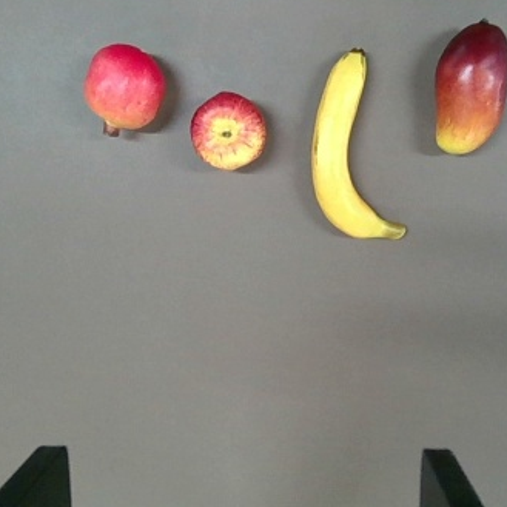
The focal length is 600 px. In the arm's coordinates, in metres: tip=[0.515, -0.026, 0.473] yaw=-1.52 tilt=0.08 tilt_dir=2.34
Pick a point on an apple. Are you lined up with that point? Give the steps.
Apple: pixel (227, 124)
Going straight down, the gripper lands at: (299, 249)
Offset right in the image ≈ -0.064 m
Offset up in the image ≈ 0.128 m
Image right, in the arm's axes = (cos(yaw), sin(yaw)) = (cos(-1.52), sin(-1.52)) = (0.051, -0.999)
Image up, in the arm's axes = (-sin(yaw), cos(yaw)) = (0.999, 0.051)
Move = offset right × image right + offset up × image up = -0.064 × (0.051, -0.999) + 0.128 × (0.999, 0.051) = (0.125, 0.070) m
New position = tip + move = (0.515, -0.026) + (0.125, 0.070) = (0.640, 0.044) m
Distance to move = √(0.125² + 0.070²) = 0.143 m
Lined up (within 0.02 m)? 0.143 ≥ 0.02, so no
